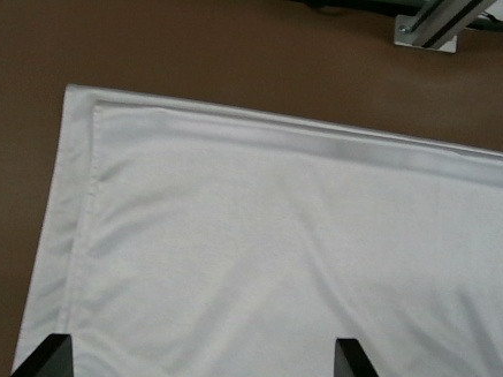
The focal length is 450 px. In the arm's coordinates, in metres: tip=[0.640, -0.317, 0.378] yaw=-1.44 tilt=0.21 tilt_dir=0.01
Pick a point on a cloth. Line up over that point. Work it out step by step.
Cloth: pixel (218, 241)
Spot straight below the gripper: (218, 278)
Error right in the image ≈ 0.001 m
Error up in the image ≈ 0.045 m
Image right, in the arm's axes = (cos(yaw), sin(yaw)) = (cos(-1.44), sin(-1.44)) = (0.130, -0.991)
Image up, in the arm's axes = (-sin(yaw), cos(yaw)) = (0.991, 0.130)
Move = error right · image right + error up · image up = 0.001 · (0.130, -0.991) + 0.045 · (0.991, 0.130) = (0.045, 0.005) m
Goal = tip + move = (0.640, -0.317) + (0.045, 0.005) = (0.685, -0.312) m
Length of the move = √(0.045² + 0.005²) = 0.045 m
Lined up to begin with (within 0.02 m)? 0.045 ≥ 0.02, so no
